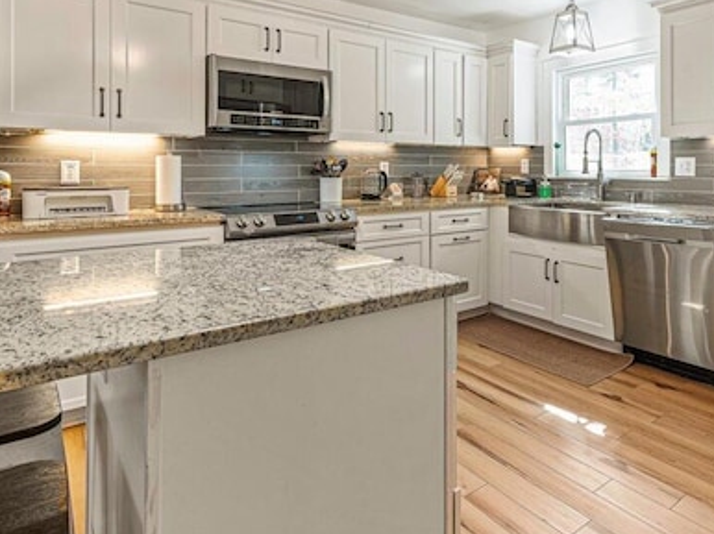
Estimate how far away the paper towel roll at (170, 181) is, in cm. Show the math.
Endpoints: (169, 153), (169, 210)
True span ≈ 33.3 cm
Span in the image = 210 − 153 = 57 px
Focal length ≈ 530 px
Depth = focal length × true span / span in the image = 530 × 33.3 / 57 = 309.6 cm
